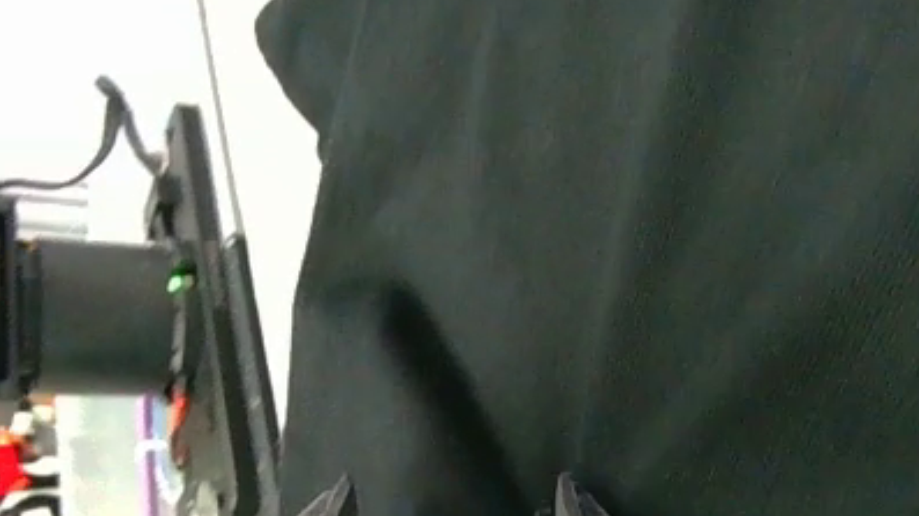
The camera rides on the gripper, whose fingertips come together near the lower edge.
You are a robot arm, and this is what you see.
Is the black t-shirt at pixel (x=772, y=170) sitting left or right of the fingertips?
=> Right.
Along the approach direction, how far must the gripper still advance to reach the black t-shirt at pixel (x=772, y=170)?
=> Approx. 1.0 centimeters.
